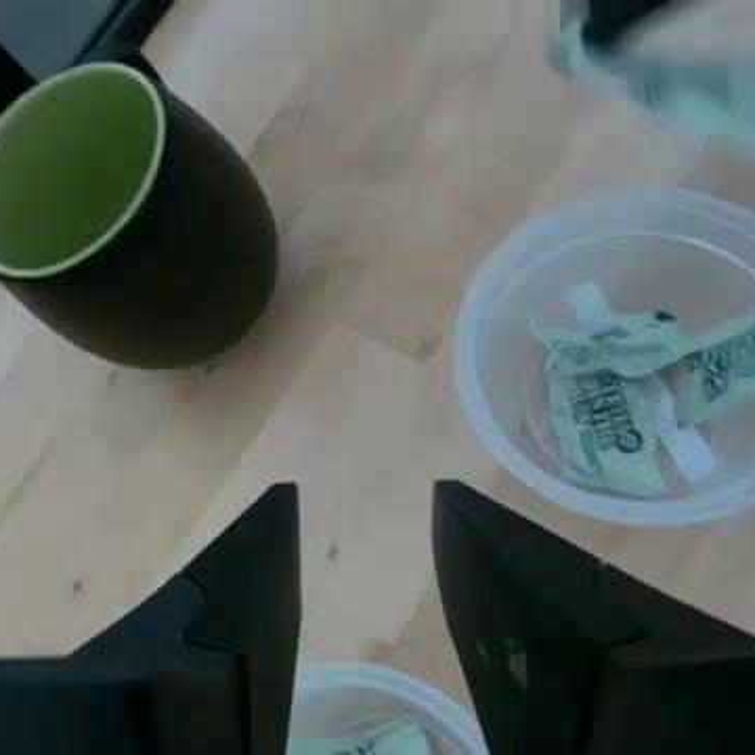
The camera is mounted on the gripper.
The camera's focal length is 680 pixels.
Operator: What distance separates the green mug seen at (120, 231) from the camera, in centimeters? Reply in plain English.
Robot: The z-distance from the camera to the green mug seen at (120, 231) is 21.5 cm.
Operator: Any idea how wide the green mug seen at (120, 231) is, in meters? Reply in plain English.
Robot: In reality, the green mug seen at (120, 231) is 0.120 m wide.
